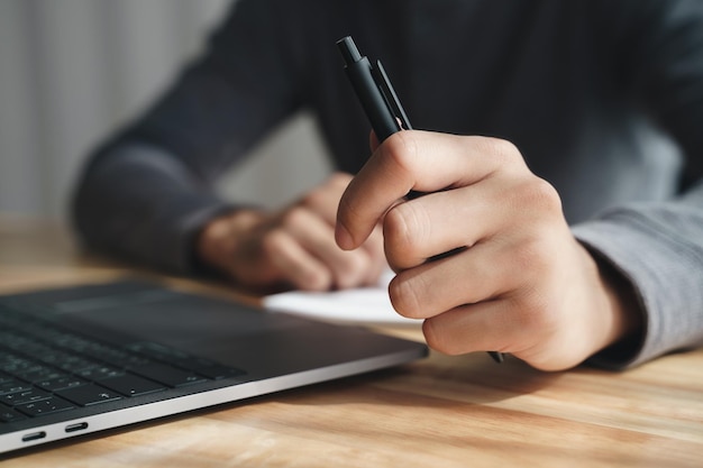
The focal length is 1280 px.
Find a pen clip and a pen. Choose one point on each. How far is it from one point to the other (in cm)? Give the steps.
Pen clip: pixel (390, 95), depth ~ 49.3 cm
Pen: pixel (380, 106), depth ~ 49.3 cm
Difference in the image plane ~ 0.6 cm
Depth difference = 49.3 - 49.3 = 0.0 cm
Distance = sqrt(difference in the image plane**2 + depth difference**2) = sqrt(0.6**2 + 0.0**2) = 0.6 cm
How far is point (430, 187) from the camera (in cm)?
49.6
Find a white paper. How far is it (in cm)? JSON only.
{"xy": [343, 305], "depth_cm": 67.8}
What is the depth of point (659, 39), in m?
0.801
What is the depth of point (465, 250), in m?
0.496
